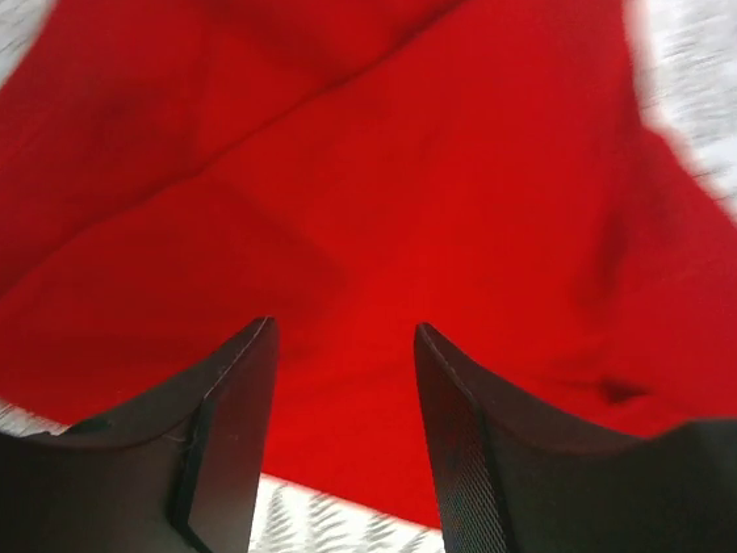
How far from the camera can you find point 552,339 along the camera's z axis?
0.238 m

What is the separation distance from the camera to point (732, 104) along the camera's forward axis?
9.48 inches

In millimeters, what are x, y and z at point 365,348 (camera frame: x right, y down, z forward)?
(-1, 30, 214)

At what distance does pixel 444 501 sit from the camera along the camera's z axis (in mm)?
104

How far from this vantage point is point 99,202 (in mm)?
160

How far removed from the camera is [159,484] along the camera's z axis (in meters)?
0.060

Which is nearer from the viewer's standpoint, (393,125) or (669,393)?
(393,125)

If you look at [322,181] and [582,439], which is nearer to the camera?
[582,439]

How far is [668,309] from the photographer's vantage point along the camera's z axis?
26.2 cm

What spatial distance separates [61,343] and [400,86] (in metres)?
0.147

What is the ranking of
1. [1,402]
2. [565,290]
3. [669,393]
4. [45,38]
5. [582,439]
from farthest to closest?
[669,393] → [565,290] → [1,402] → [45,38] → [582,439]

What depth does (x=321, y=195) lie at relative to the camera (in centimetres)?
18.6

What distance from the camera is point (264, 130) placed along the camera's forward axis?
172mm

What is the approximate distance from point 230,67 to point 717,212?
241 mm

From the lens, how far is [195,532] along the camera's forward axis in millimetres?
74

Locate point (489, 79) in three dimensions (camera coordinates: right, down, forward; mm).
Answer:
(45, -74, 194)

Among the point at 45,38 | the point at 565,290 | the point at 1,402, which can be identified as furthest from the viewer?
the point at 565,290

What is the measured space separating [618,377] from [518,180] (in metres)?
0.121

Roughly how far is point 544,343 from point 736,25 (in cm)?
16.0

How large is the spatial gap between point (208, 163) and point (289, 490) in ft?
0.478

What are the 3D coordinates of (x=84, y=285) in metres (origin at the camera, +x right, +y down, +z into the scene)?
(-0.095, 0.003, 0.167)

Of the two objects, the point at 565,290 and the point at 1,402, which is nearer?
the point at 1,402

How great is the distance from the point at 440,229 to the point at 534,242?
0.150 ft
